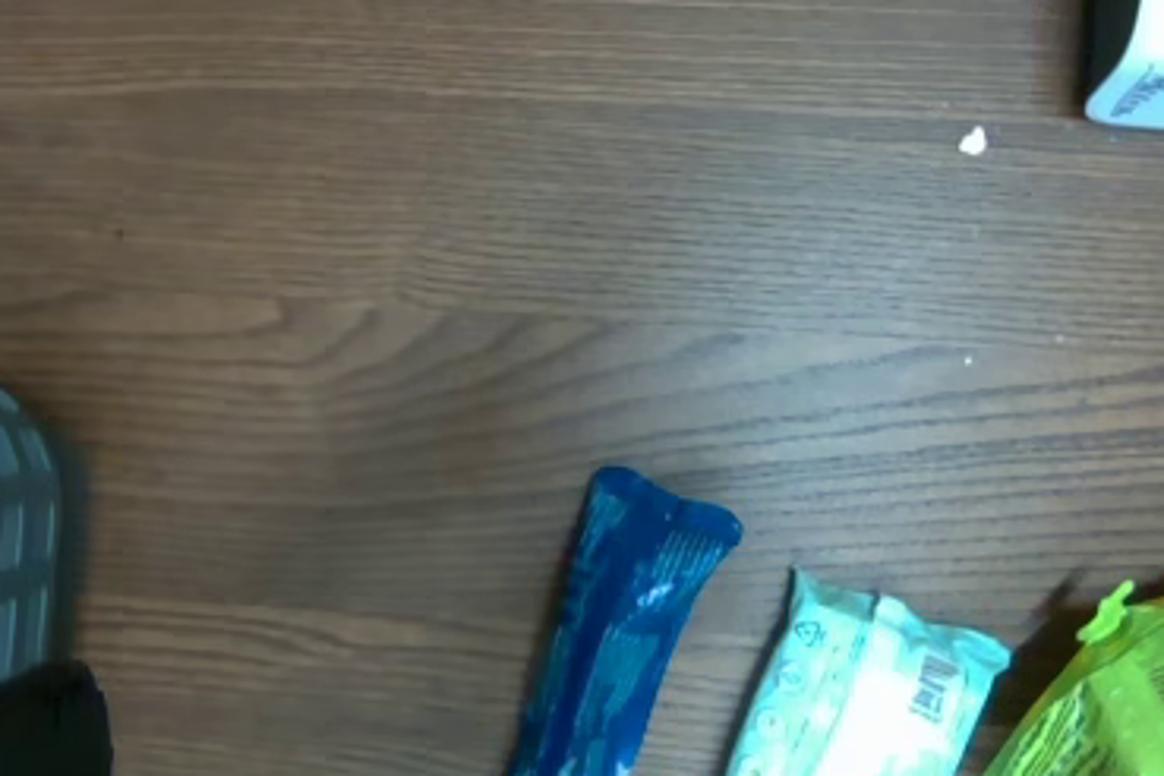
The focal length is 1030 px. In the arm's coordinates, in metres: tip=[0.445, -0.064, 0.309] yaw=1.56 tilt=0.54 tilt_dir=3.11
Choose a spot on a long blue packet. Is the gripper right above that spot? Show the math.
Long blue packet: at (660, 540)
Where the gripper would land: (618, 516)
Error right in the picture: about 0.016 m
Error up in the picture: about -0.008 m
Picture right, in the arm's axes = (cos(yaw), sin(yaw)) = (cos(1.56), sin(1.56)) = (0.011, 1.000)
Picture up, in the arm's axes = (-sin(yaw), cos(yaw)) = (-1.000, 0.011)
Move = error right * picture right + error up * picture up = 0.016 * (0.011, 1.000) + (-0.008) * (-1.000, 0.011) = (0.008, 0.016) m
Goal = tip + move = (0.445, -0.064) + (0.008, 0.016) = (0.453, -0.048) m
Distance to move = sqrt(0.008^2 + 0.016^2) = 0.018 m
Lined up (within 0.02 m)? 0.018 < 0.02, so yes
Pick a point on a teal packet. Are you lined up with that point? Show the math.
Teal packet: at (875, 682)
Where the gripper would land: (618, 516)
Error right in the picture: about 0.095 m
Error up in the picture: about -0.058 m
Picture right, in the arm's axes = (cos(yaw), sin(yaw)) = (cos(1.56), sin(1.56)) = (0.011, 1.000)
Picture up, in the arm's axes = (-sin(yaw), cos(yaw)) = (-1.000, 0.011)
Move = error right * picture right + error up * picture up = 0.095 * (0.011, 1.000) + (-0.058) * (-1.000, 0.011) = (0.059, 0.094) m
Goal = tip + move = (0.445, -0.064) + (0.059, 0.094) = (0.504, 0.030) m
Distance to move = sqrt(0.059^2 + 0.094^2) = 0.111 m
Lined up (within 0.02 m)? 0.111 >= 0.02, so no
